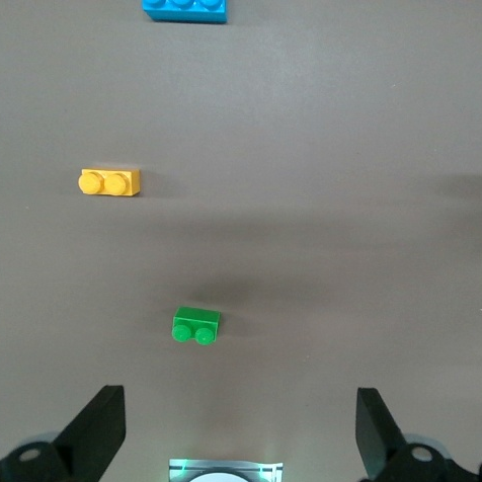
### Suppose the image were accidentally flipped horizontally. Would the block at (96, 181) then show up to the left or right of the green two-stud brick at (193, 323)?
right

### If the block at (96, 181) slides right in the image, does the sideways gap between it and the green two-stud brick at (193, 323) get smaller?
yes

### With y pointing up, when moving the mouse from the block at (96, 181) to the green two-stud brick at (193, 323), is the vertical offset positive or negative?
negative

